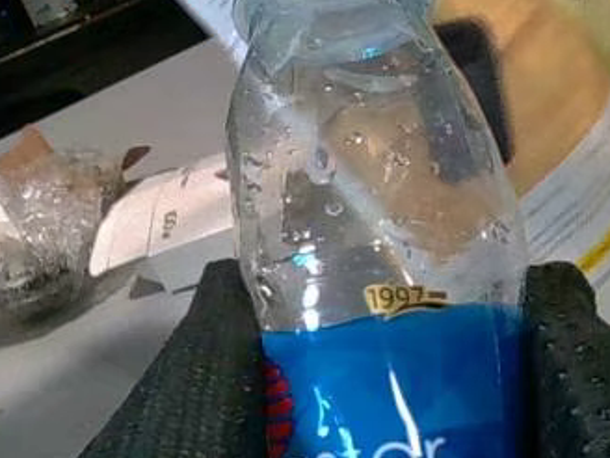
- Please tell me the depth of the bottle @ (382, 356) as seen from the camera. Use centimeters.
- 7.4 centimeters
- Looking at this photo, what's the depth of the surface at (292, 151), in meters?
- 0.088 meters
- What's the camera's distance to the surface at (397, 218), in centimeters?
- 8.1 centimeters
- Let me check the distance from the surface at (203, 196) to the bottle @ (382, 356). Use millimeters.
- 257 millimeters
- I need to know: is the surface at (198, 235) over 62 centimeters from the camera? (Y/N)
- N
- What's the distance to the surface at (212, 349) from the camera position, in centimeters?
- 7.6 centimeters
